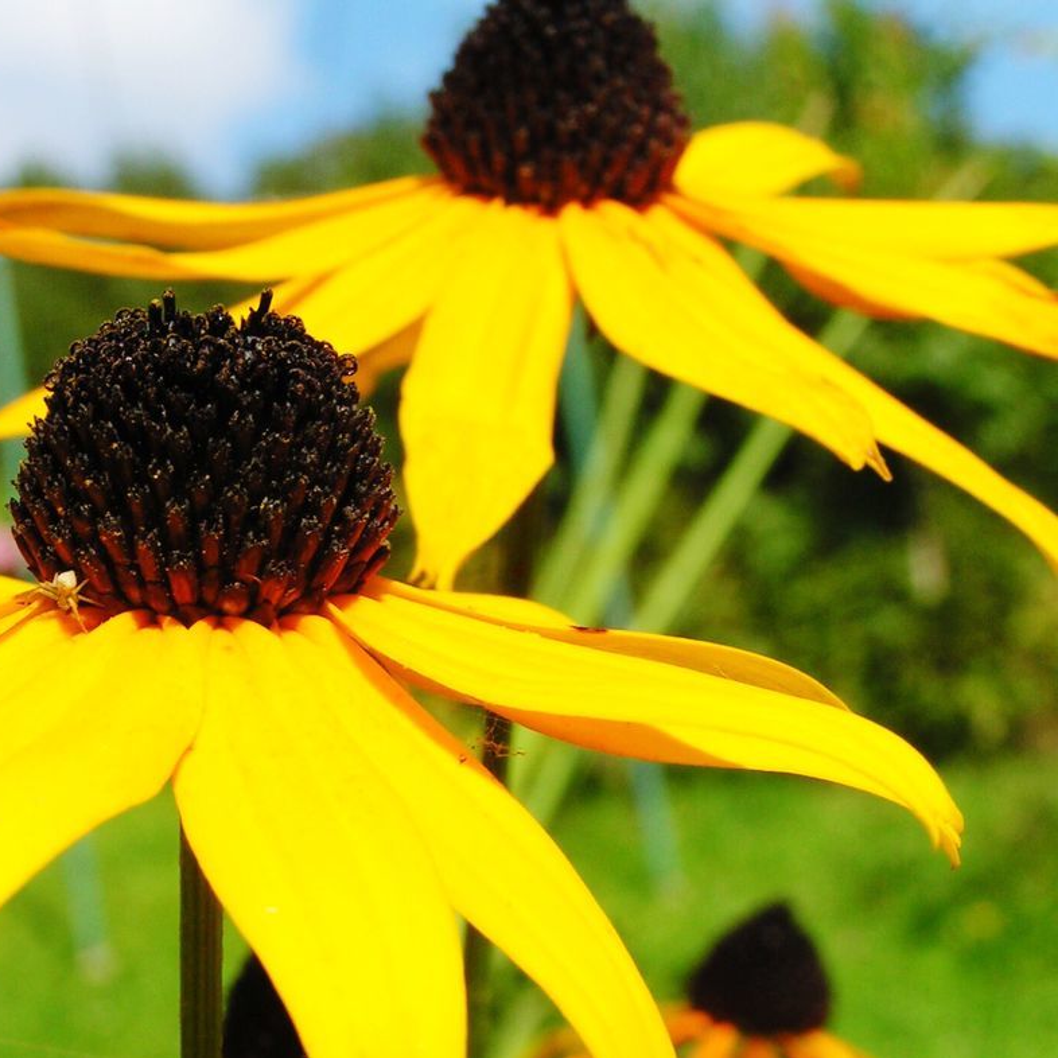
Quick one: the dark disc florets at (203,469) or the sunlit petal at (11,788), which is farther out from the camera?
That's the dark disc florets.
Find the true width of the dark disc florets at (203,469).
Maybe 1.8 cm.
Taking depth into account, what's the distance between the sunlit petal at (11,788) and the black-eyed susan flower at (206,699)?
That's roughly 1.6 cm.
